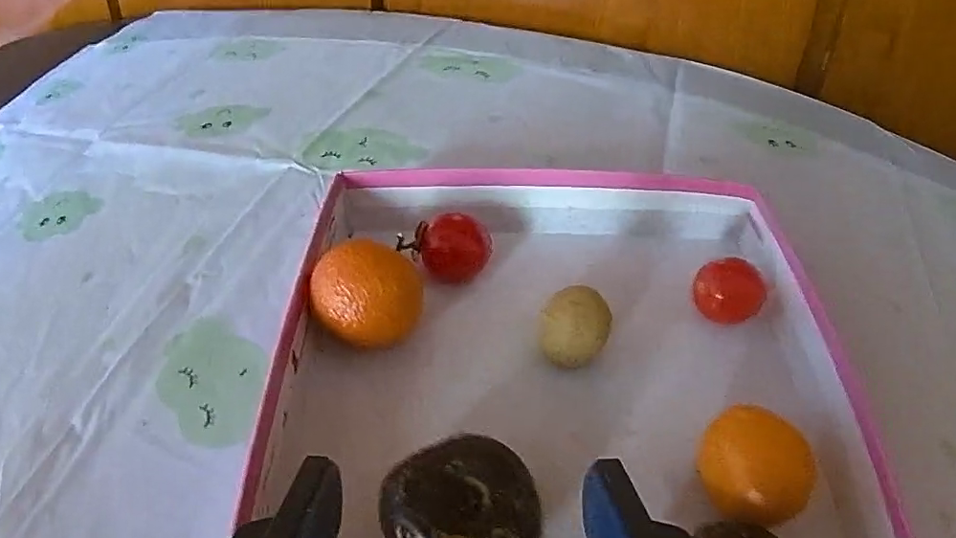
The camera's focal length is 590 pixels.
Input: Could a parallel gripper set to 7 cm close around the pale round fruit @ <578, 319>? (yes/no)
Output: Yes
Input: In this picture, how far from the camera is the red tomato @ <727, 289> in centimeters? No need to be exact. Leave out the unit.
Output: 20
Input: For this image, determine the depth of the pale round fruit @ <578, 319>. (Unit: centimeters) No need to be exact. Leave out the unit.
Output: 19
